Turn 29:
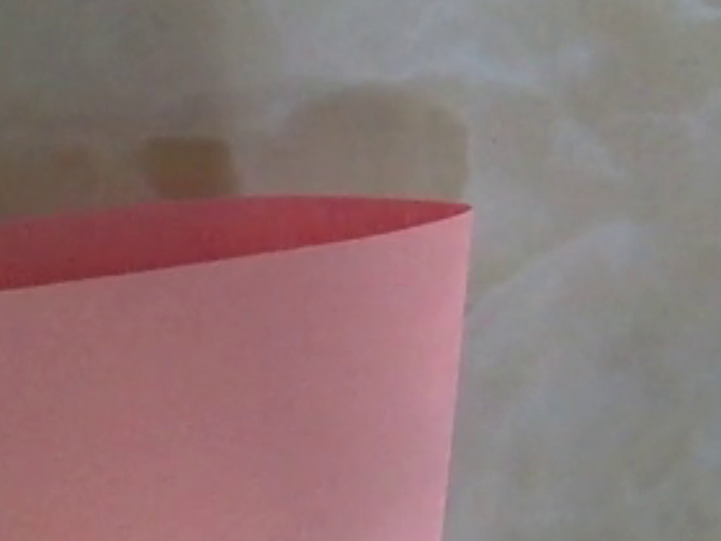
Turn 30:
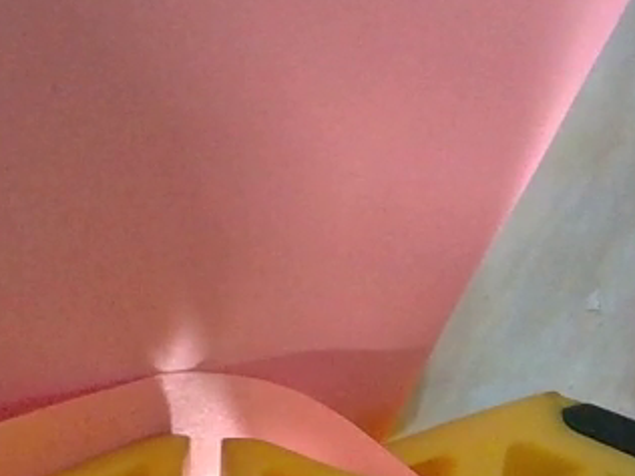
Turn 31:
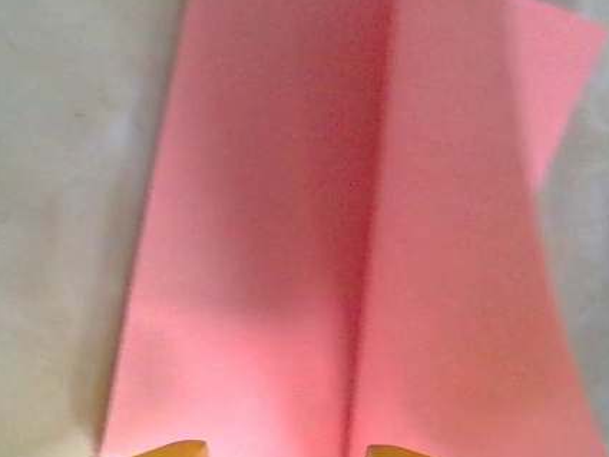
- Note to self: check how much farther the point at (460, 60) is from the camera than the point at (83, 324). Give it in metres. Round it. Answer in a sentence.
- How much farther the point at (460, 60) is than the point at (83, 324) from the camera: 0.03 meters.
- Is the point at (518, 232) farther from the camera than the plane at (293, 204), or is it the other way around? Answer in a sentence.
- Of the point at (518, 232) and the plane at (293, 204), the more remote from the camera is the point at (518, 232).
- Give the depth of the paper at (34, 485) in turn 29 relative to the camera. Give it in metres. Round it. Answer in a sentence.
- Relative to the camera, the paper at (34, 485) in turn 29 sits at a depth of 0.08 meters.
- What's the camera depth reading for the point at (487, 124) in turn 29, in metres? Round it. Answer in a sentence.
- The point at (487, 124) in turn 29 is at a depth of 0.12 meters.
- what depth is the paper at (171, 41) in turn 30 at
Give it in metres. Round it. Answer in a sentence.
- The depth of the paper at (171, 41) in turn 30 is 0.07 meters.
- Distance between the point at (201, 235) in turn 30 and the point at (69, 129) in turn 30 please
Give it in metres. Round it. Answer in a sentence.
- Measured point to point, the point at (201, 235) in turn 30 and the point at (69, 129) in turn 30 are 0.02 meters apart.
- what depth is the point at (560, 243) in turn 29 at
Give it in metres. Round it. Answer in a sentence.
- The camera sees the point at (560, 243) in turn 29 at a depth of 0.13 meters.
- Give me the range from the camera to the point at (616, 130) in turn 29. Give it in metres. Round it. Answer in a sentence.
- Along the camera's viewing axis, the point at (616, 130) in turn 29 is 0.13 meters out.
